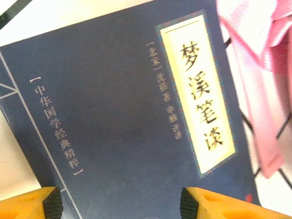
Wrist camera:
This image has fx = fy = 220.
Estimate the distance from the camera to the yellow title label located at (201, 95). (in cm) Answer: 13.2cm
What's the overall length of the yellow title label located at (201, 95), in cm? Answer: 9.2cm
